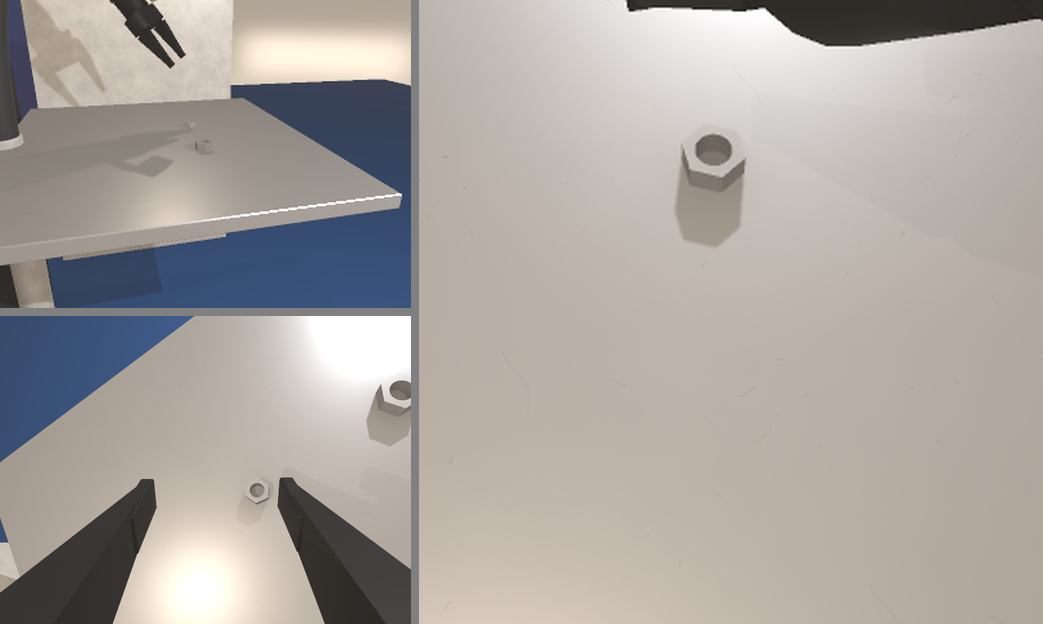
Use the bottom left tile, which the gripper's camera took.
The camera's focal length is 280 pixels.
| est. distance the nut at (257, 483) to pixel (378, 437) | 0.148 m |
| Euclidean distance pixel (57, 429) to pixel (83, 481) | 0.103 m |
| depth of the nut at (257, 483) | 0.323 m |
| pixel (350, 431) depth from viewpoint | 0.320 m |
| lens-to-pixel (190, 581) distance | 0.322 m |
| distance between pixel (190, 581) and pixel (350, 431) | 0.255 m |
| pixel (381, 418)–pixel (75, 417) distance | 0.420 m |
| pixel (75, 417) depth from viewpoint | 0.436 m |
